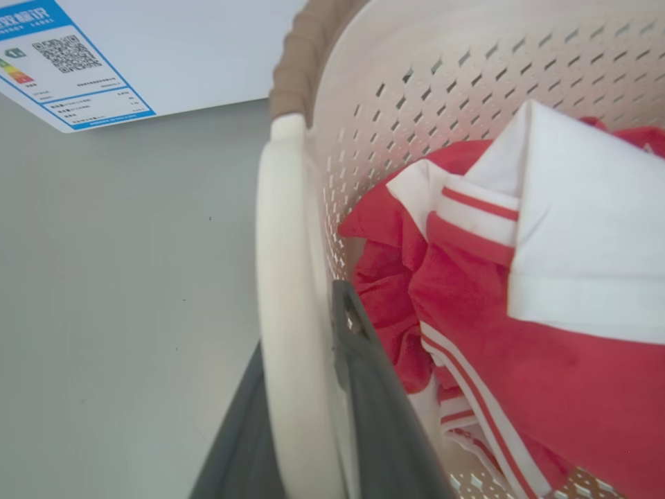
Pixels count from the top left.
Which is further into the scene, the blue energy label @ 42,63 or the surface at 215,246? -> The surface at 215,246
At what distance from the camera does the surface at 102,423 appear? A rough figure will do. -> Approx. 26 centimeters
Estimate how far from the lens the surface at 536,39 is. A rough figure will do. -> Approx. 15 centimeters
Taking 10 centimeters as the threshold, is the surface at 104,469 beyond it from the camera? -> Yes
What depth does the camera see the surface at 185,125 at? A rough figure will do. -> Approx. 30 centimeters
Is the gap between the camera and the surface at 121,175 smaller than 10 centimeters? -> No
